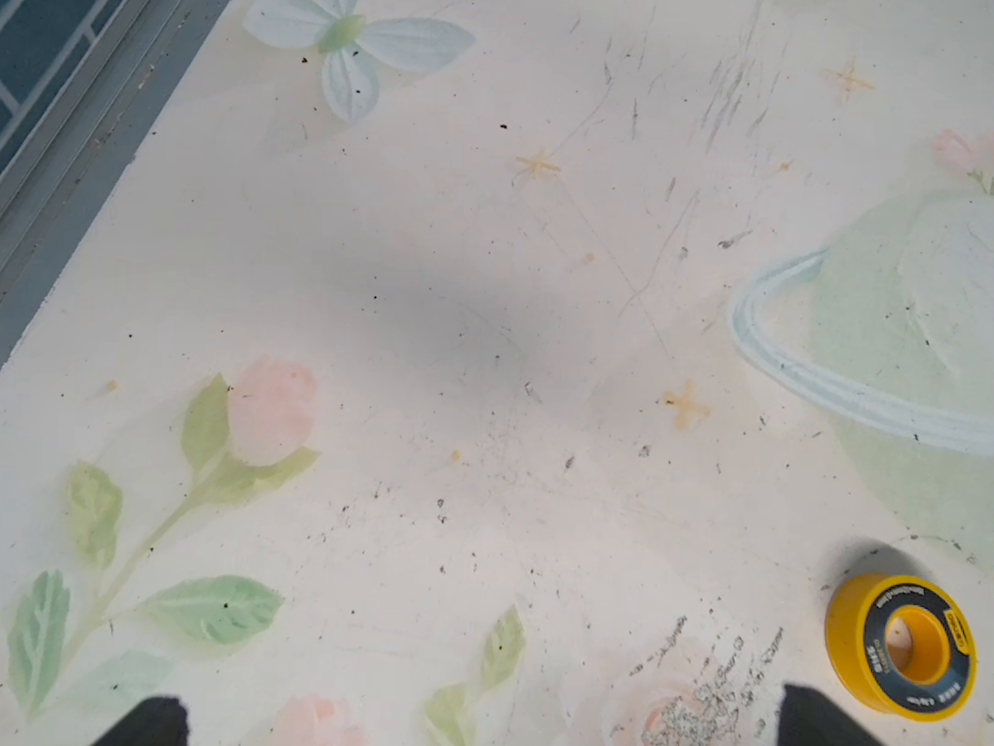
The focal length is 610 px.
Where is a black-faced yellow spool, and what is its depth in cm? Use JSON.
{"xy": [899, 643], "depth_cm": 26.9}
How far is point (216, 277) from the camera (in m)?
0.289
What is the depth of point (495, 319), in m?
0.296
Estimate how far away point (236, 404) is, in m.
0.274
